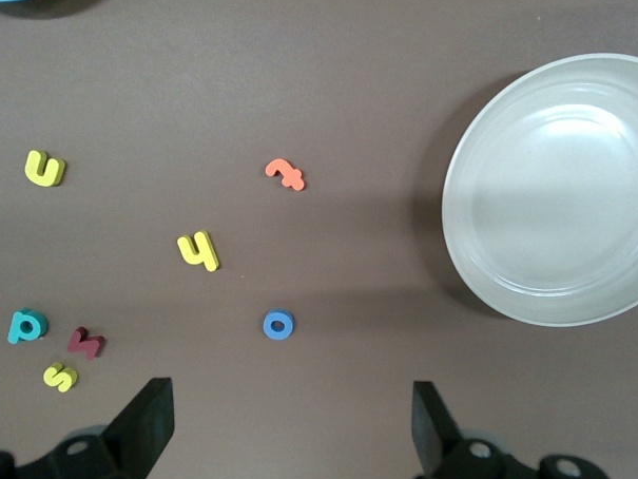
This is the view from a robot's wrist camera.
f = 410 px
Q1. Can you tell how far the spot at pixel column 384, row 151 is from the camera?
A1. I'd estimate 31.1 centimetres.

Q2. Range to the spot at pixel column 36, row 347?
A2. It's roughly 35.8 centimetres from the lens.

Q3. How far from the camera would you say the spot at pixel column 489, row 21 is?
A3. It's roughly 28.7 centimetres from the lens.

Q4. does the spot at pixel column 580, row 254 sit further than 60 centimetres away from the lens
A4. No.

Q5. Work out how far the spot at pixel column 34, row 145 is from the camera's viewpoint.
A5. Its depth is about 31.5 centimetres.

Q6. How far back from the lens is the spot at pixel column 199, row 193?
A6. The depth is 32.2 centimetres.

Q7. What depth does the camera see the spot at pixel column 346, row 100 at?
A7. Roughly 30.3 centimetres from the viewpoint.

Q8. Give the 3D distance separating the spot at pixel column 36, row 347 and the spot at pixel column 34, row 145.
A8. 17.6 centimetres or so.

